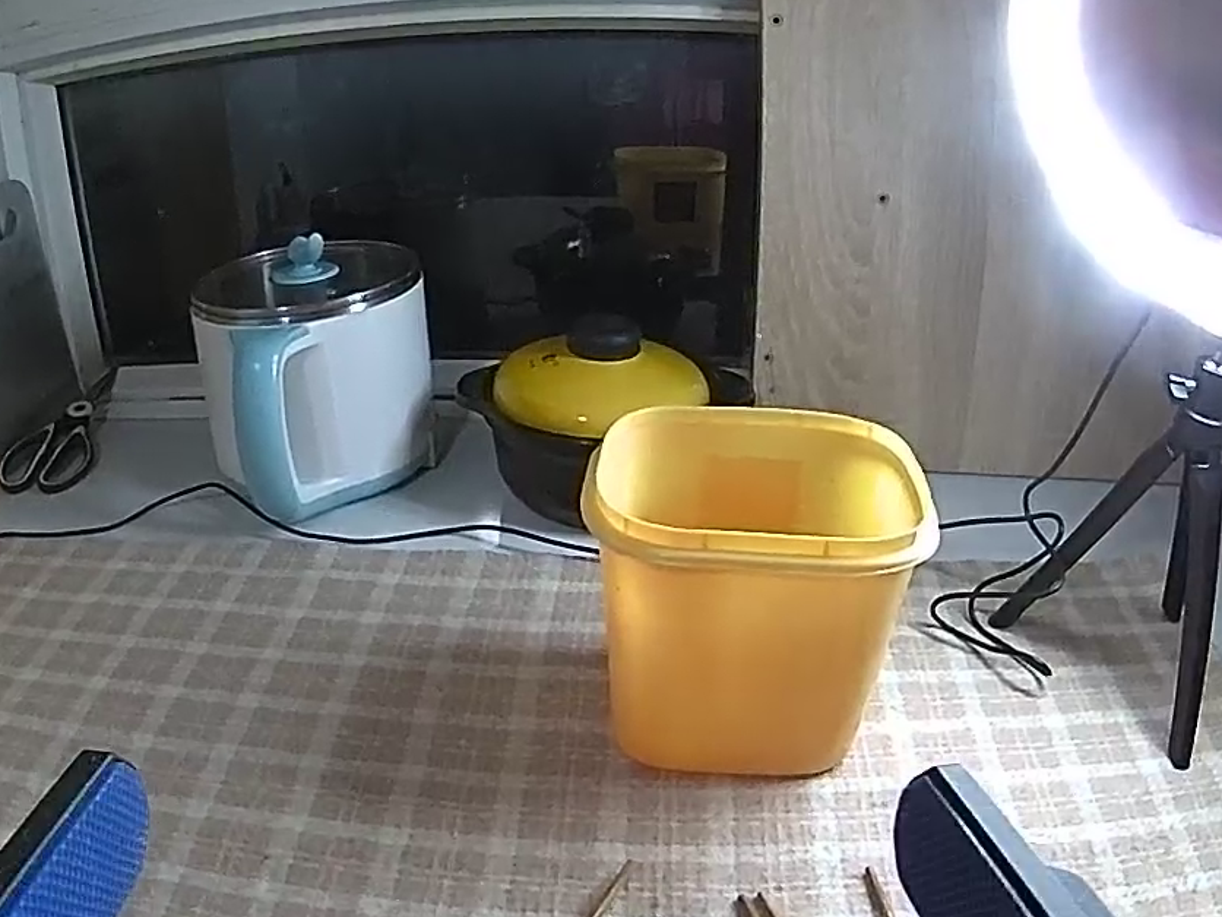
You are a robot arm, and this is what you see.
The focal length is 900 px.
Question: Want the kettle closer to the image centre? Push it from which side, right or left?
Answer: left

Question: For someone being photographed and looking back at this camera, is the kettle on their left or right?
Answer: right

